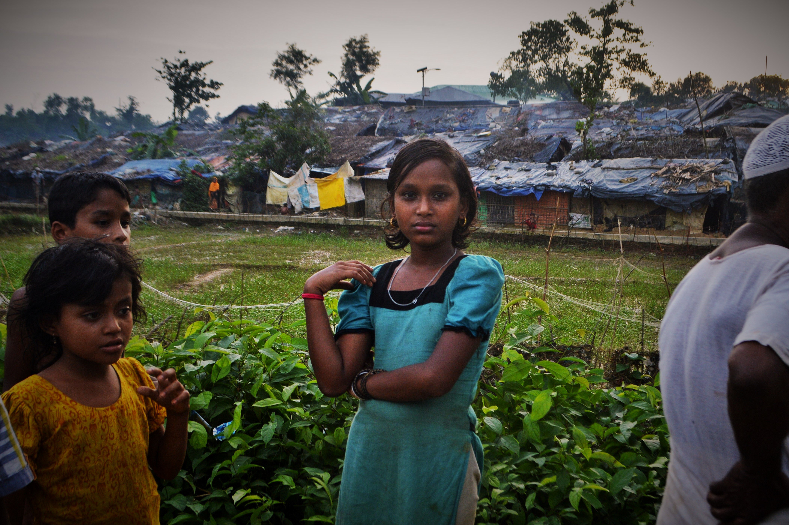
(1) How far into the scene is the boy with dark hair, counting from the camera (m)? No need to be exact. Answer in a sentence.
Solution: The boy with dark hair appears at a camera distance of 1.5 meters.
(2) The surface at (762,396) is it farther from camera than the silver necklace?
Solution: No
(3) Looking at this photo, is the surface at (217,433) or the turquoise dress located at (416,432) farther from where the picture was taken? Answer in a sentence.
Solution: Between the surface at (217,433) and the turquoise dress located at (416,432), the one lying at greater depth is the surface at (217,433).
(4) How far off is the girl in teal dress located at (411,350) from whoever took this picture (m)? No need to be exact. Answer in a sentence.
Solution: Relative to the camera, the girl in teal dress located at (411,350) sits at a depth of 1.1 meters.
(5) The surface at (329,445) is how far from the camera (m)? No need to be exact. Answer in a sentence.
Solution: The surface at (329,445) lies at roughly 1.6 meters from the camera.
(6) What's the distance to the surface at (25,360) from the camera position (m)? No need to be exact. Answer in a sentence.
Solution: The camera sees the surface at (25,360) at a depth of 1.2 meters.
